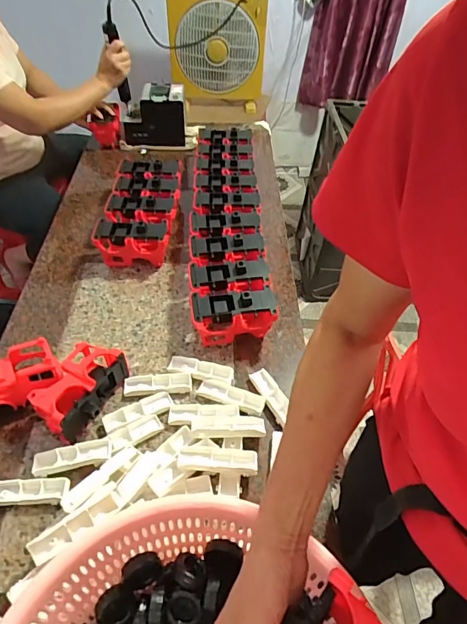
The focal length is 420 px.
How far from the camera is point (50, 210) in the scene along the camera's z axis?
1329mm

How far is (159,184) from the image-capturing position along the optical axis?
3.321 feet

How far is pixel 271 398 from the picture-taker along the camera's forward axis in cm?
72.7

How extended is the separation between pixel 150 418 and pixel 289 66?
199.2 cm

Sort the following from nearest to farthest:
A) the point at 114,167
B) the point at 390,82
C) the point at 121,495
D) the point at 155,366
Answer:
the point at 390,82 < the point at 121,495 < the point at 155,366 < the point at 114,167

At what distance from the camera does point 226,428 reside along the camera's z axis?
67.4cm

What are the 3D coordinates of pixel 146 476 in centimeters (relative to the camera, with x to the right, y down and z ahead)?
(-12.5, 23.7, 61.2)

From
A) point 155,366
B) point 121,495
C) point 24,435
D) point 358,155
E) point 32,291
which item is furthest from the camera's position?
point 32,291

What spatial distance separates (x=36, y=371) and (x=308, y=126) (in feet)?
6.922

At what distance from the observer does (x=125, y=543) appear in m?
0.487

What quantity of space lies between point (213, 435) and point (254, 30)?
185.2 cm

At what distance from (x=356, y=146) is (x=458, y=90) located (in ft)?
0.247

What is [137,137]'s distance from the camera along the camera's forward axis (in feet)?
4.226

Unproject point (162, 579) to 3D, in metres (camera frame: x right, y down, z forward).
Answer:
(-0.086, 0.322, 0.512)

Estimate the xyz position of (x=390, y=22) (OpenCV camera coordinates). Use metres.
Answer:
(0.773, -1.426, 2.093)

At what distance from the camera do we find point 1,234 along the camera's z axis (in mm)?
1409

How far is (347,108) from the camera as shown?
1.570m

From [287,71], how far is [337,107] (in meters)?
0.673

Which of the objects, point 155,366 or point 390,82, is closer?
point 390,82

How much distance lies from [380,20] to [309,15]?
14.09 inches

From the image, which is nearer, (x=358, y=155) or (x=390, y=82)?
(x=390, y=82)

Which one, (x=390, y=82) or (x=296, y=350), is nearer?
(x=390, y=82)

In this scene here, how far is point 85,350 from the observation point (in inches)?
28.21
